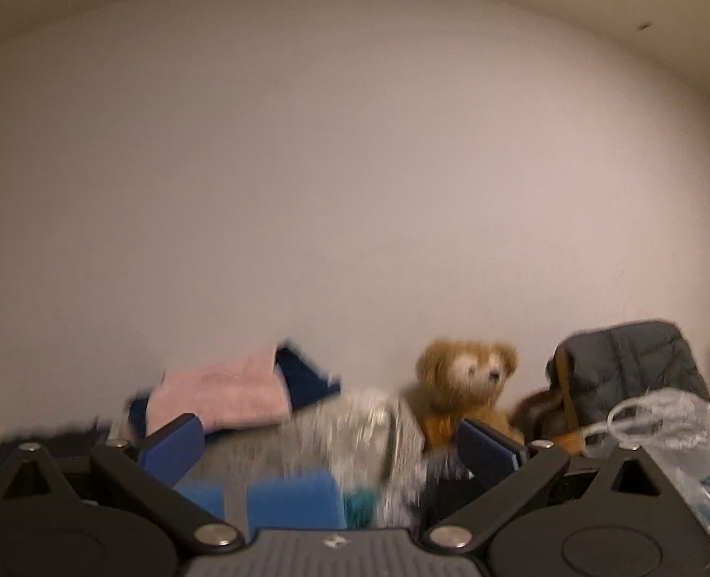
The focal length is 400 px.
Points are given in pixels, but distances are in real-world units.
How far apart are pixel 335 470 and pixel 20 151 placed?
124.6cm

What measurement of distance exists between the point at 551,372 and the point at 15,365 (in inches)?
54.30

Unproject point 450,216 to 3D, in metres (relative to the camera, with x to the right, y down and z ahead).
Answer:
(0.266, -0.202, 1.100)

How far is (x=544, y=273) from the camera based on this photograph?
1.150m

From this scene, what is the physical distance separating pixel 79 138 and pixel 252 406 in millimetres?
898

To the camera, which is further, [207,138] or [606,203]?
[606,203]

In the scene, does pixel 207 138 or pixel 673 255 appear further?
pixel 673 255

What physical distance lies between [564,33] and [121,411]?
218.7cm

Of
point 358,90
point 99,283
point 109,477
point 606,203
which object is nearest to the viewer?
point 109,477

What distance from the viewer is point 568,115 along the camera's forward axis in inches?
50.61

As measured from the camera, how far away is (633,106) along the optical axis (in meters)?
1.434

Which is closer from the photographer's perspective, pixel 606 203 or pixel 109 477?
pixel 109 477

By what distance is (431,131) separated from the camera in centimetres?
112.6

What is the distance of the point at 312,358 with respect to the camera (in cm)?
97.1

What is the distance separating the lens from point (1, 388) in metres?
0.768

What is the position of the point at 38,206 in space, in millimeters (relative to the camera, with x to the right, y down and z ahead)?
(-866, -249, 853)

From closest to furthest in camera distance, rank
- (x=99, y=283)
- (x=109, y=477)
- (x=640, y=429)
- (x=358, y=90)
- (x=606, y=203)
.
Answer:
(x=109, y=477) → (x=640, y=429) → (x=99, y=283) → (x=358, y=90) → (x=606, y=203)

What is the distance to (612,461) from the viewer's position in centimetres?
7.2

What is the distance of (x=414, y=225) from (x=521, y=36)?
103.3cm

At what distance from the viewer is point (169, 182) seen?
3.117 feet

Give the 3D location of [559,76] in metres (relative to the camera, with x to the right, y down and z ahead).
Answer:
(0.822, -0.861, 1.316)

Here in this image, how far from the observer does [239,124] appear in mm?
1009

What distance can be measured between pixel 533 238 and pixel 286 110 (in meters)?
0.812
